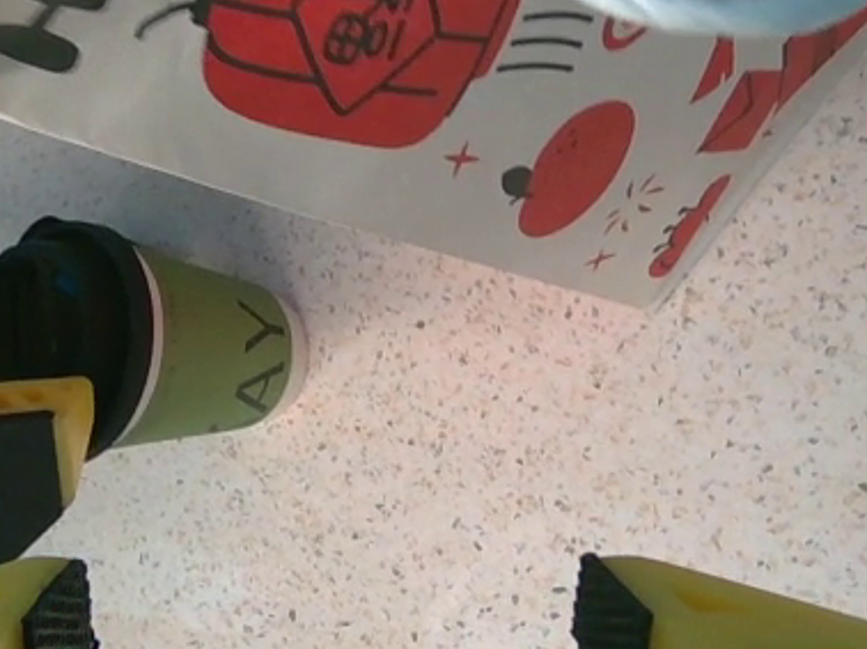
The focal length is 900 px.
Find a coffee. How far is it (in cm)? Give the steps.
Pixel: (182, 361)
Edge pixels: (95, 457), (173, 254)
Size in pixels = sqrt((173 - 95)^2 + (457 - 254)^2) = 217 px
Real size ≈ 7.9 cm
Distance = focal length * real size / size in pixels = 900 * 7.9 / 217 = 32.8 cm
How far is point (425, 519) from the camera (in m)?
0.348
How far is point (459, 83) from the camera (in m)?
0.166
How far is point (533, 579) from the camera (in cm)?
31.7
